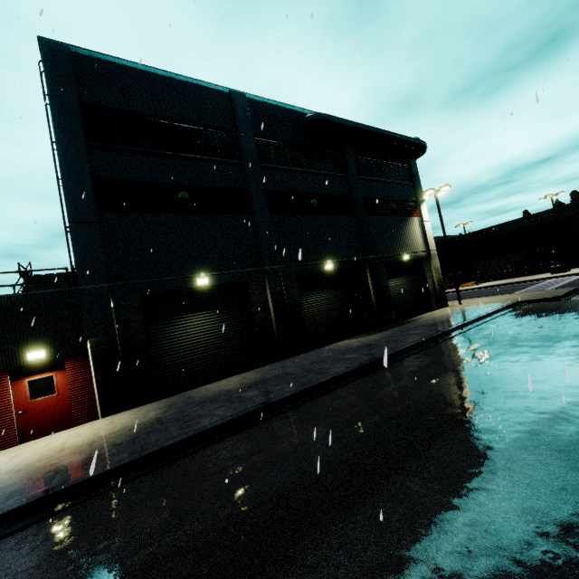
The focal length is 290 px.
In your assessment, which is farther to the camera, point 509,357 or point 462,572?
point 509,357

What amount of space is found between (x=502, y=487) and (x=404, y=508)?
139 centimetres

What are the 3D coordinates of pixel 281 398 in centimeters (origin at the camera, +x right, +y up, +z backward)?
(-23, -332, -882)

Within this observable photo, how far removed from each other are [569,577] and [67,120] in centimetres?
1715

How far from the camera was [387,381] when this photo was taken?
9.33m

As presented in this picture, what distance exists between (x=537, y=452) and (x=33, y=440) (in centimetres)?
1385

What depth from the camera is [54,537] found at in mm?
4801

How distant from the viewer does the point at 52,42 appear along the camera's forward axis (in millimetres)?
11555

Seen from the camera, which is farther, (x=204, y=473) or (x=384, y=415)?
(x=384, y=415)

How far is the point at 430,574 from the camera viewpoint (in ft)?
9.91

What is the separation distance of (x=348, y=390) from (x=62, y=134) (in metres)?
14.3

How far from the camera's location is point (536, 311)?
16047 mm

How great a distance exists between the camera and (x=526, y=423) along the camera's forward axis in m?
5.40

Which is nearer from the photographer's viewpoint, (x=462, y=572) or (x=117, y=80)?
(x=462, y=572)

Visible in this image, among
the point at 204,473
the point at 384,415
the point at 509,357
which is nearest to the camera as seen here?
the point at 204,473

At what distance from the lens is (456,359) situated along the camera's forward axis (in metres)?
10.2

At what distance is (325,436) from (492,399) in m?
3.94

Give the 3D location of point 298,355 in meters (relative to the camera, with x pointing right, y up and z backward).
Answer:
(0.50, -3.52, -15.34)

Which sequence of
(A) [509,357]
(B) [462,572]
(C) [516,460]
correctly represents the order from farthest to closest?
(A) [509,357] > (C) [516,460] > (B) [462,572]

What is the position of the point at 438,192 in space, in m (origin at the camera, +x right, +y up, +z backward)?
(12.83, 8.38, -24.95)

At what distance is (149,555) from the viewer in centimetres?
403

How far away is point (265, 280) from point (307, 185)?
7035 mm

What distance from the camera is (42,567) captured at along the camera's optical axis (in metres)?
4.19
